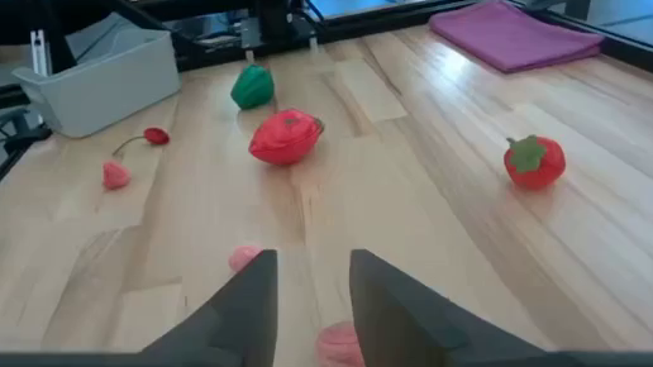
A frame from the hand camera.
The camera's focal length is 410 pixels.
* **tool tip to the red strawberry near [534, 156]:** 25.0 cm
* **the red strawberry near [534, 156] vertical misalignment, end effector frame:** 2.2 cm down
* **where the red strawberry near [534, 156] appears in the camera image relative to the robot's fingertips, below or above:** above
